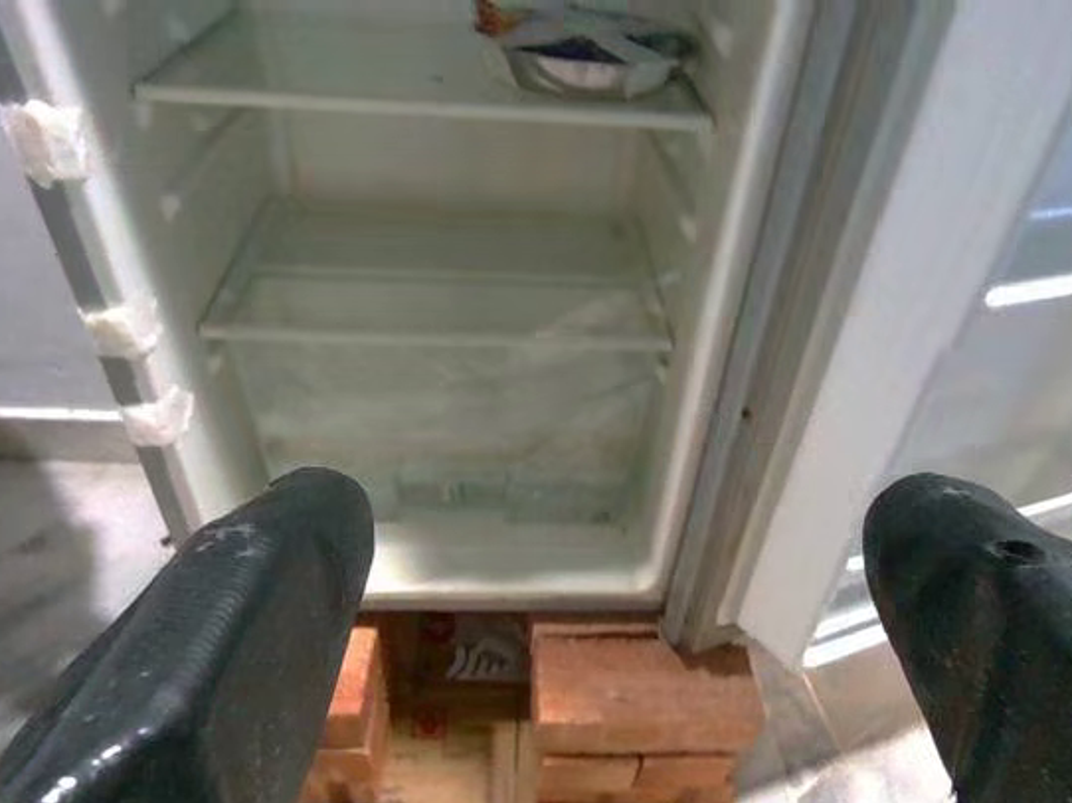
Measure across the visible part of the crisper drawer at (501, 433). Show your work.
True size: about 34.6 cm
Opposite edges: (258, 428), (646, 436)
Size in pixels = sqrt((646 - 258)^2 + (436 - 428)^2) = 388 px
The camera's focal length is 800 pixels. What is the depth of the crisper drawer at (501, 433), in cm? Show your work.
Depth = focal length * true size / size in pixels = 800 * 34.6 / 388 = 71.3 cm
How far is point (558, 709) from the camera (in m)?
0.71
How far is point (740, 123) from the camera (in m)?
0.49
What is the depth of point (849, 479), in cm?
55.7
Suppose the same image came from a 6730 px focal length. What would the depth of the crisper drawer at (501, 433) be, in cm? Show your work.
Depth = focal length * true size / size in pixels = 6730 * 34.6 / 388 = 600.1 cm
